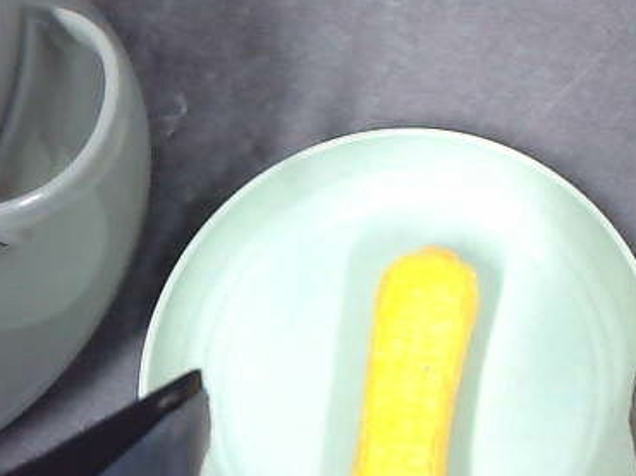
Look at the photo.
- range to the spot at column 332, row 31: 376 mm.
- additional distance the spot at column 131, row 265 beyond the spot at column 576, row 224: 54 mm.
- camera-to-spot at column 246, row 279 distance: 334 mm.
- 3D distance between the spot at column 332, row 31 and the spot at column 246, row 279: 130 mm.
